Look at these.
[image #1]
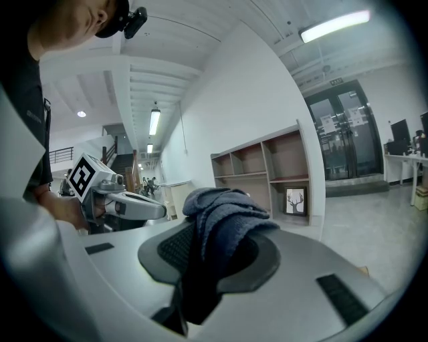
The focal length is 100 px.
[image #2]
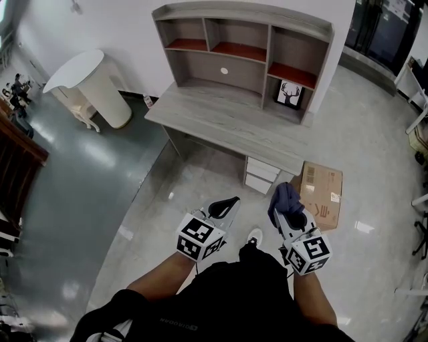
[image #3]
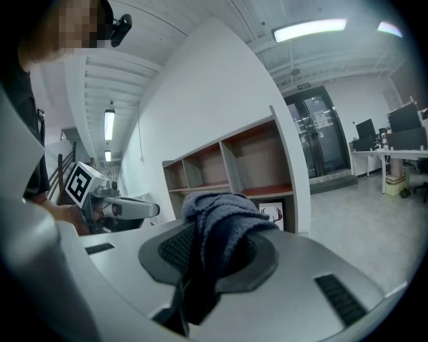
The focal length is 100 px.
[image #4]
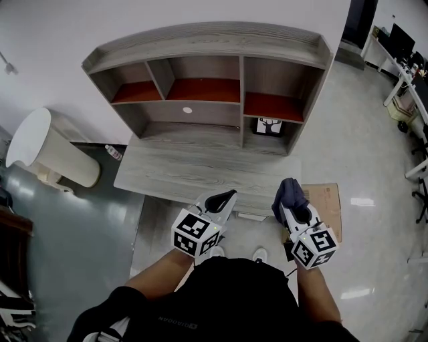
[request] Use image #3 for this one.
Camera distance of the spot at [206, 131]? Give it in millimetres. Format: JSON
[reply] {"value_mm": 681}
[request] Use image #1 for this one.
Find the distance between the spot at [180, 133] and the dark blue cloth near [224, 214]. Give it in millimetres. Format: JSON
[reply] {"value_mm": 2349}
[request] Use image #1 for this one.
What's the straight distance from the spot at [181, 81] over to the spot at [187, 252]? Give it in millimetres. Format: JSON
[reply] {"value_mm": 2400}
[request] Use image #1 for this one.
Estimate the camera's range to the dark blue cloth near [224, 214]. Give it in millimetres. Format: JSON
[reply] {"value_mm": 84}
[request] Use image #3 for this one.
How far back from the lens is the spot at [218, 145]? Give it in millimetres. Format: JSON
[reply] {"value_mm": 529}
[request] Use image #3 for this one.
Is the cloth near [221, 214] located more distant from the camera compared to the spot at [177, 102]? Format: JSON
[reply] {"value": false}
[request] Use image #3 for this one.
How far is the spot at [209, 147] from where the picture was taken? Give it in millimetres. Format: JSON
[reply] {"value_mm": 539}
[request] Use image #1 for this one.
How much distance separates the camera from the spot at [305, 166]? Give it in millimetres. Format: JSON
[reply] {"value_mm": 516}
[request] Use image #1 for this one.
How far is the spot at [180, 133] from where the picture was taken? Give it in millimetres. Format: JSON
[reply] {"value_mm": 2157}
